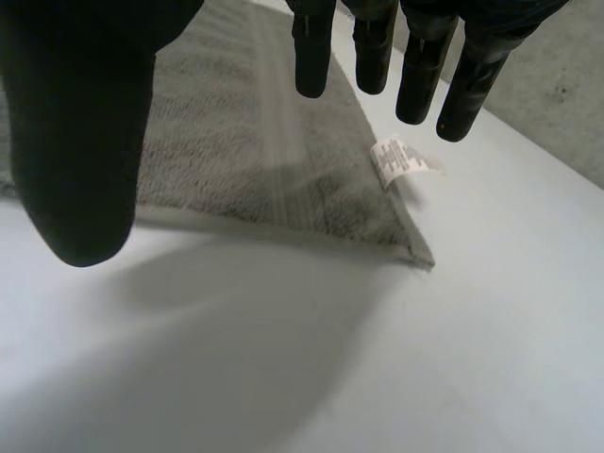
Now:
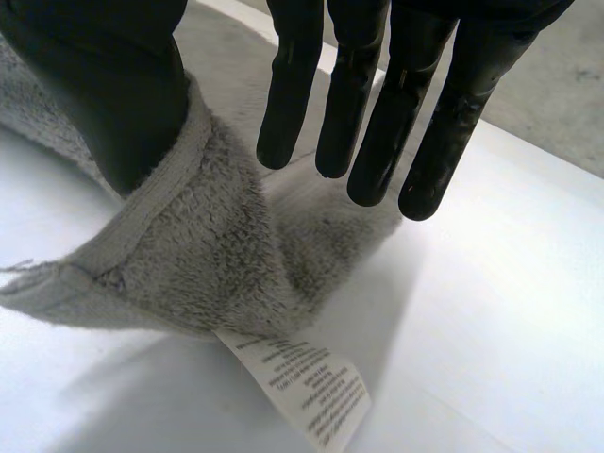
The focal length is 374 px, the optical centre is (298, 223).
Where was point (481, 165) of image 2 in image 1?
[595, 238]
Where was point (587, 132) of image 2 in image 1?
out of view
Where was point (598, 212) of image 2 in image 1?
out of view
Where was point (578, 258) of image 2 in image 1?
out of view
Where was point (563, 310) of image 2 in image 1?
out of view
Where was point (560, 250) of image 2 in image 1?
out of view
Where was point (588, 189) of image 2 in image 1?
out of view
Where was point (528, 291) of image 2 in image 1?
out of view
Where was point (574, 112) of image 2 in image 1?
out of view
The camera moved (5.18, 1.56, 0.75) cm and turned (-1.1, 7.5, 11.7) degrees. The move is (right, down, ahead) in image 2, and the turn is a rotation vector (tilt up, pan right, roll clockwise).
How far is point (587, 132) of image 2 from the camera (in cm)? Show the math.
Same point in image 1: out of view, so can't triangulate
Depth ≈ 52.8 cm
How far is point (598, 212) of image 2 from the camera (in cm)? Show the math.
Same point in image 1: out of view, so can't triangulate
Depth ≈ 43.9 cm
